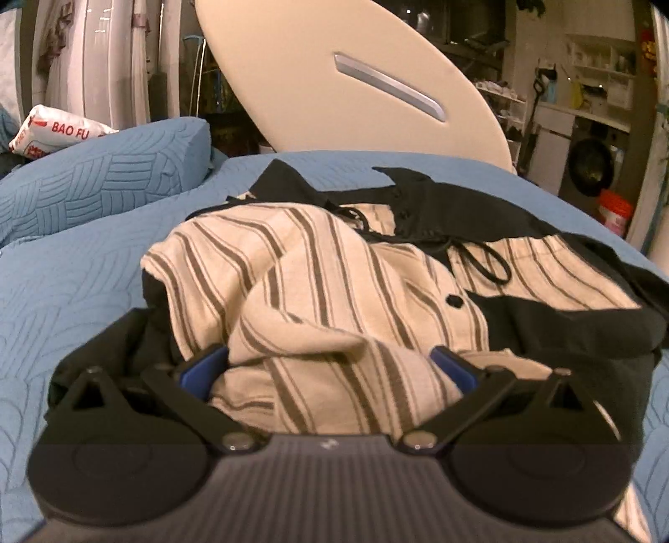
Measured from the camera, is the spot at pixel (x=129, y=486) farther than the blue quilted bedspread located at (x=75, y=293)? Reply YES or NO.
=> NO
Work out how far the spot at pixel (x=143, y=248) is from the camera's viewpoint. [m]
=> Maybe 0.273 metres.
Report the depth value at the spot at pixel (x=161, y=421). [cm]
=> I'd estimate 6.2 centimetres.
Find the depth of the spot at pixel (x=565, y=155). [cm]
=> It's 186.0 centimetres away.
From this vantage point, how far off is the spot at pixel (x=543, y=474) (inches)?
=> The camera is 1.7 inches from the spot at pixel (x=543, y=474).
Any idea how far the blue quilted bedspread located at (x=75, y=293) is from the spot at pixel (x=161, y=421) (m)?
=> About 0.239 metres.
